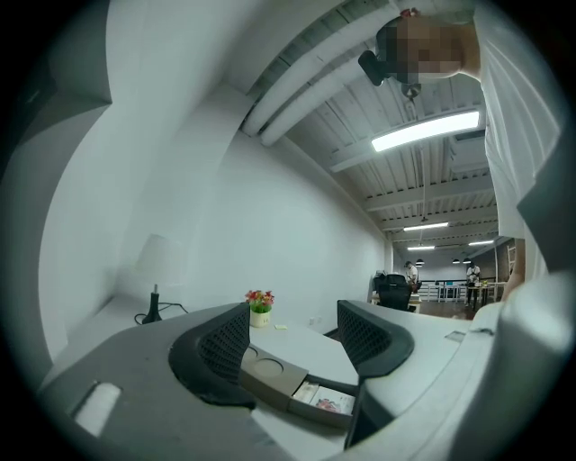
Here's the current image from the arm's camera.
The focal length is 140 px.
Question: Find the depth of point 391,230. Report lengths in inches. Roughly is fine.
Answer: It's about 171 inches away.

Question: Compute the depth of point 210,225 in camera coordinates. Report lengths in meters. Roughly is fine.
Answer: Roughly 1.00 meters from the viewpoint.

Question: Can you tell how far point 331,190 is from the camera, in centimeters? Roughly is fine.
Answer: Somewhere near 225 centimeters.

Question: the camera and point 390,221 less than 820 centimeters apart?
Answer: Yes

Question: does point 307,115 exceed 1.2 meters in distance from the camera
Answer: Yes

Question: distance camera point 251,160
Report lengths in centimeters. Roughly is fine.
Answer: Maybe 130 centimeters.

